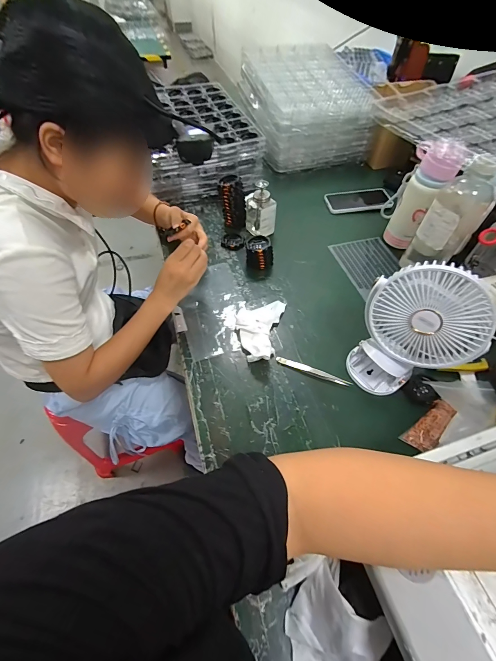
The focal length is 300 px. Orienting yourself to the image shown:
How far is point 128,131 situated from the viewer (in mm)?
401

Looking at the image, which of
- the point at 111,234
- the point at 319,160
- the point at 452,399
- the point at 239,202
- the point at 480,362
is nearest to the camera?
the point at 452,399

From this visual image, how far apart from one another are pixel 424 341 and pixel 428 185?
35.3 cm

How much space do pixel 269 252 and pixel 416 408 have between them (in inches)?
15.58

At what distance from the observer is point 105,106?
37.4 cm

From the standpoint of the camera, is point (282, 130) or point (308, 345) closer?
point (308, 345)

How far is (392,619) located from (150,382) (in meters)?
0.61

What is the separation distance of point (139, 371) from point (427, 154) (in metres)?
0.76

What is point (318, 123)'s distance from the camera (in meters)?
0.83

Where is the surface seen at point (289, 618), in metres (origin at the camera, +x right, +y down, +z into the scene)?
(0.045, 0.314, 0.327)

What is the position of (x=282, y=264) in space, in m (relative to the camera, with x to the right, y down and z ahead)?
(0.079, -0.150, 0.681)

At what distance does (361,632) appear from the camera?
28.8 cm

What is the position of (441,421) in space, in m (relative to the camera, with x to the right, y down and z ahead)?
(0.298, 0.139, 0.462)

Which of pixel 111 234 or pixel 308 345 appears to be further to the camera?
pixel 111 234

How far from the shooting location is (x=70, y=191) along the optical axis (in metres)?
0.42

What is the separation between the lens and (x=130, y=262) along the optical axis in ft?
6.51

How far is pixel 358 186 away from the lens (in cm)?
88.3

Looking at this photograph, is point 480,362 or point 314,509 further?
point 480,362

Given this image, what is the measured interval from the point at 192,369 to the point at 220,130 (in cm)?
69.6

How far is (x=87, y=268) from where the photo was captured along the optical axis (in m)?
0.58

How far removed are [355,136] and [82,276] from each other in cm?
85.6

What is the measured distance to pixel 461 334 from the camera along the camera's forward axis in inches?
16.28

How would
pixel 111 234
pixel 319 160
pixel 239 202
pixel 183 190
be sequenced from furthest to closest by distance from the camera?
1. pixel 111 234
2. pixel 319 160
3. pixel 183 190
4. pixel 239 202
